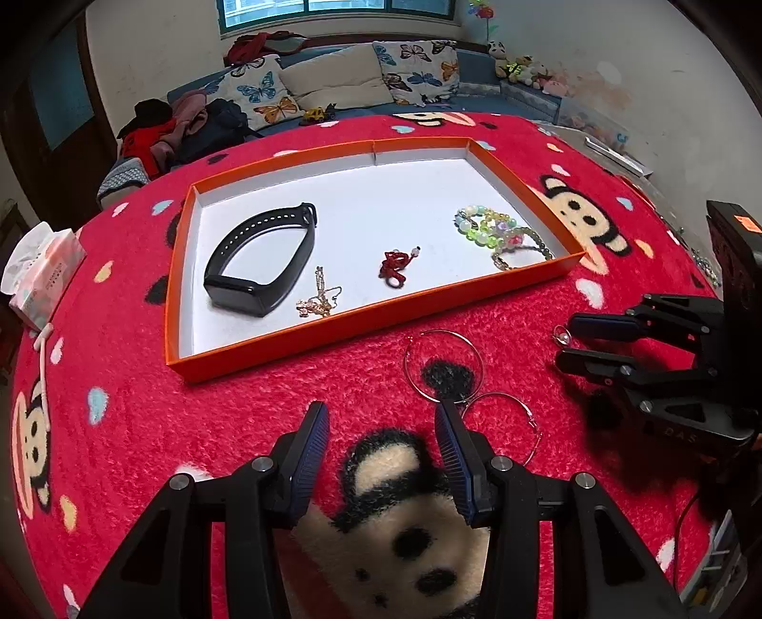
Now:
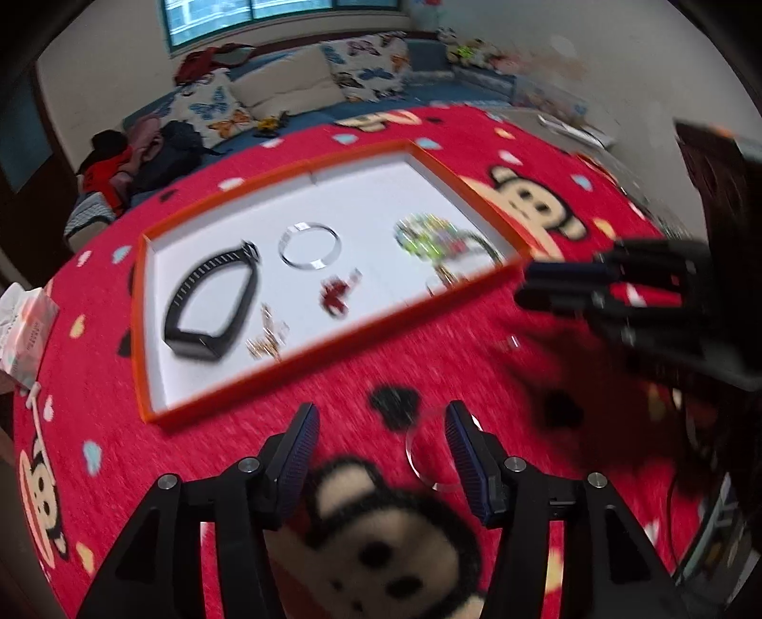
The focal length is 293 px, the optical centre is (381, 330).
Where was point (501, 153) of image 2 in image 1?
[552, 164]
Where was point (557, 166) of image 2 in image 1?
[602, 184]
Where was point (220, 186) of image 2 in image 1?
[275, 154]
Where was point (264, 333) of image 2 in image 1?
[316, 294]
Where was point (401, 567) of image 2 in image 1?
[435, 558]
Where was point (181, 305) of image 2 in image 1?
[225, 255]
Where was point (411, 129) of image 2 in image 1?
[466, 130]
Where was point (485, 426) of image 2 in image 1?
[535, 415]
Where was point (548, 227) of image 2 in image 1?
[594, 237]
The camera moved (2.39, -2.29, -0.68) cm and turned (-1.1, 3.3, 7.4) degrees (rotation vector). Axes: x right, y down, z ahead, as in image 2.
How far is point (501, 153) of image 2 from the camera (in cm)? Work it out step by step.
Match in image 1: (552, 164)
Lens distortion: too large to triangulate
Depth ≈ 33.0 cm
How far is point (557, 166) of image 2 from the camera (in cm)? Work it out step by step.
Match in image 1: (602, 184)
Lens distortion: too large to triangulate
Depth ≈ 32.8 cm
